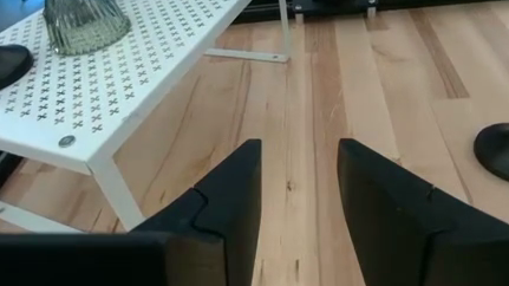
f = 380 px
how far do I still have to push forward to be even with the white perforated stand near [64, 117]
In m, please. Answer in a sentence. For the fingertips to be even with the white perforated stand near [64, 117], the arm must advance 0.126 m.
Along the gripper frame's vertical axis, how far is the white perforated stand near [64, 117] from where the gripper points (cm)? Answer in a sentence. The TCP, moving up or down in the gripper's own frame to center on the white perforated stand near [64, 117], needs to go 4.3 cm down.
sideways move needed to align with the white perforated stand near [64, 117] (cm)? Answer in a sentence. The side-to-side move that centers the gripper on the white perforated stand near [64, 117] is 14.0 cm to the left.
